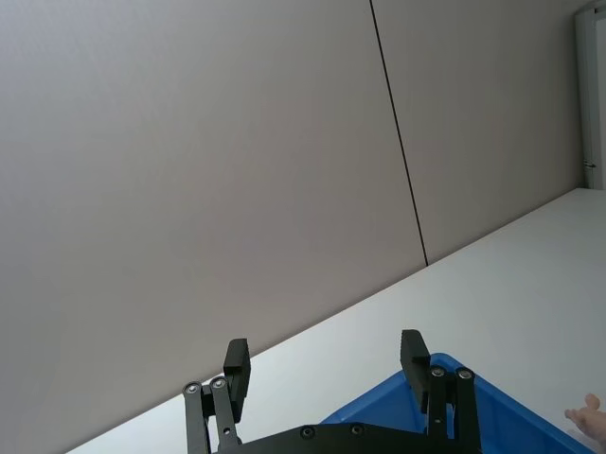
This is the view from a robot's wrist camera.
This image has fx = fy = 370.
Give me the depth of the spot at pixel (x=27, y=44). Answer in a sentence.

I'd estimate 0.40 m.

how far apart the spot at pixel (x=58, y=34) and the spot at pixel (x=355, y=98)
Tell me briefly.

Estimated: 0.38 m.

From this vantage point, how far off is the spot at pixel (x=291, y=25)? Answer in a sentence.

That's 0.51 m.

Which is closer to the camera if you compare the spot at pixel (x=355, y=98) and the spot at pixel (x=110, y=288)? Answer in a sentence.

That would be the spot at pixel (x=110, y=288).

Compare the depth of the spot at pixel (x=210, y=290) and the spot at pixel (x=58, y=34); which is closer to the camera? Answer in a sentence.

The spot at pixel (x=58, y=34) is closer.

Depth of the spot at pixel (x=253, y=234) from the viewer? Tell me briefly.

Maybe 0.54 m.

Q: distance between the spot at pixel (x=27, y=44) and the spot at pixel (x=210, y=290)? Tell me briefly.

Around 0.36 m.

